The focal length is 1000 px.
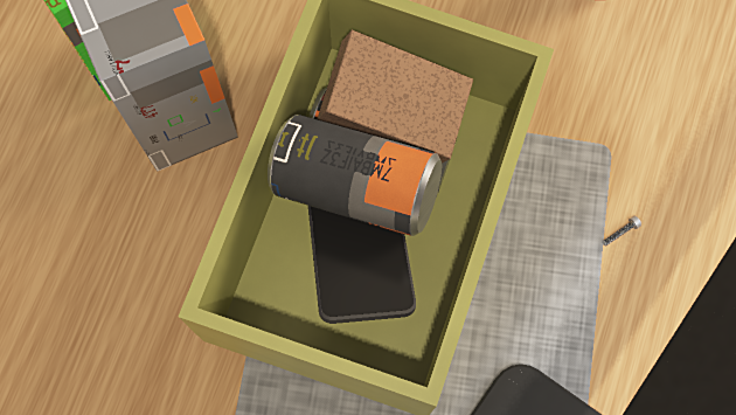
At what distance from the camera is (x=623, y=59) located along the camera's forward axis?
3.050ft

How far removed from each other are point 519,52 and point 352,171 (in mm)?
176

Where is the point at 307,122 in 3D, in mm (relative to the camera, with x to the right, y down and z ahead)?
(-46, -65, 771)

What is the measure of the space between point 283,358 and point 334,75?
0.736 ft

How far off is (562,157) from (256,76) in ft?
0.946

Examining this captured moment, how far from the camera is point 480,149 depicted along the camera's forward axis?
2.954 feet

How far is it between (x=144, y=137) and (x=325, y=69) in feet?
0.616

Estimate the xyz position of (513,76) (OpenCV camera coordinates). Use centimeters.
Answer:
(12.4, -11.1, 84.8)

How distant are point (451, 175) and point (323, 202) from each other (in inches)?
6.75

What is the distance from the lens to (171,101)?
77.9cm

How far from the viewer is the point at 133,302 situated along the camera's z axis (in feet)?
2.833

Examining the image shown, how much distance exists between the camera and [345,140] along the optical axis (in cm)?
75.6

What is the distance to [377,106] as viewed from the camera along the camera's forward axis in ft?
2.579

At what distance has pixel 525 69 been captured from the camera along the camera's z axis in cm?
82.8

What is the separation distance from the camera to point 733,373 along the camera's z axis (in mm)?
492

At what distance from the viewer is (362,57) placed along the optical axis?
0.788 meters

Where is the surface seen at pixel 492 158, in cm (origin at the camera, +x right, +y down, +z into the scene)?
(11.2, -4.4, 89.8)
